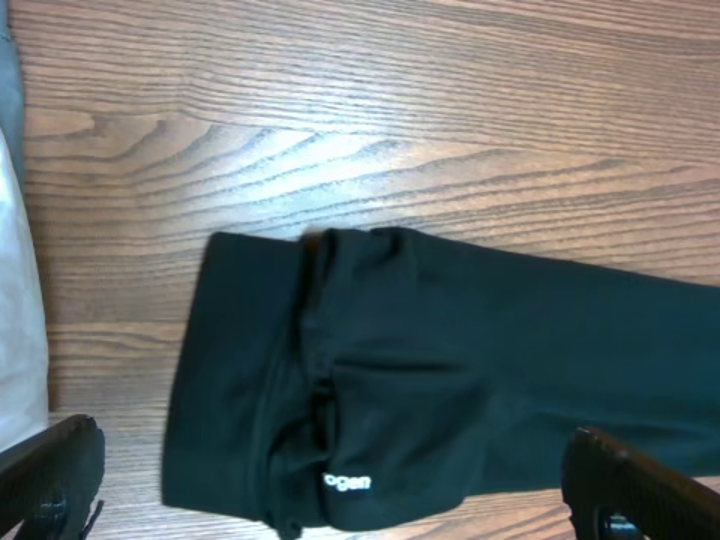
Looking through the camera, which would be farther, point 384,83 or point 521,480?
point 521,480

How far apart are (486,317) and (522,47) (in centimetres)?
19.3

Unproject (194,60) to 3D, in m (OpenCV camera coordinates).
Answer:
(-0.099, -0.124, 0.284)

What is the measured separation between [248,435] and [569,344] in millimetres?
240

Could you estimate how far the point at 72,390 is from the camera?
0.934 feet

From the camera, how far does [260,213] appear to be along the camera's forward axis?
0.31 m

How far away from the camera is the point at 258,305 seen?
309mm

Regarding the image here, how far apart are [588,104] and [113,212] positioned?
0.34 metres

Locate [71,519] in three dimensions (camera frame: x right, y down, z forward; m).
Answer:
(-0.051, 0.044, 0.083)

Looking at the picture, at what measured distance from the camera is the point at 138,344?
29.3 cm

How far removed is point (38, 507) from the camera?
0.244 feet

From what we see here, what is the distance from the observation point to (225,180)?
11.72 inches

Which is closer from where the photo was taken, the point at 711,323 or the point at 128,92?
the point at 128,92

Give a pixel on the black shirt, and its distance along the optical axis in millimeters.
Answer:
(500, 360), 351 millimeters

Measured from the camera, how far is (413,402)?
341mm

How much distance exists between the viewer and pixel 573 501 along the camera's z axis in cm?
9.4

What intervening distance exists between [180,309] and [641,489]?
0.27 m

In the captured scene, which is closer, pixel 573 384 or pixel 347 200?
pixel 347 200
